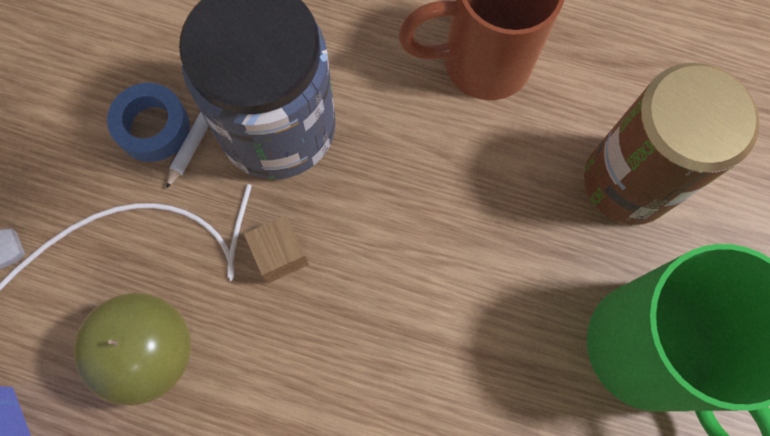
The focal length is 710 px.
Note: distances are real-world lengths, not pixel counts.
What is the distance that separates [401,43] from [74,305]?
0.935 ft

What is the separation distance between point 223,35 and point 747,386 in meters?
0.358

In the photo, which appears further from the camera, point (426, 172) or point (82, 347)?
point (426, 172)

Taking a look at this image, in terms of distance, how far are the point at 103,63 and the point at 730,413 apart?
505mm

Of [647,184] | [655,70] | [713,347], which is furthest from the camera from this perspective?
[655,70]

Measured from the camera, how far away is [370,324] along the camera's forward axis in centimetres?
48.3

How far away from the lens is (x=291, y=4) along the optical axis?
40.7 cm

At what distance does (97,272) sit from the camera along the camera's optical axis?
490mm

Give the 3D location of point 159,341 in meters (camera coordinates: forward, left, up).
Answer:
(0.422, 0.133, -0.073)

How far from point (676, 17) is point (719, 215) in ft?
0.520

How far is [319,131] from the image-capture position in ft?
1.524

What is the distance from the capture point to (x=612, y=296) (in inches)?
18.26

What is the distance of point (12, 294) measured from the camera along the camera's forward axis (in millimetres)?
485

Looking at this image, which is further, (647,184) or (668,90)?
(647,184)

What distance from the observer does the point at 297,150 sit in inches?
18.25

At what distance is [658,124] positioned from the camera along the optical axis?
39.3 cm

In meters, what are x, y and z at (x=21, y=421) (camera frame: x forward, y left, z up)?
(0.457, 0.233, -0.130)
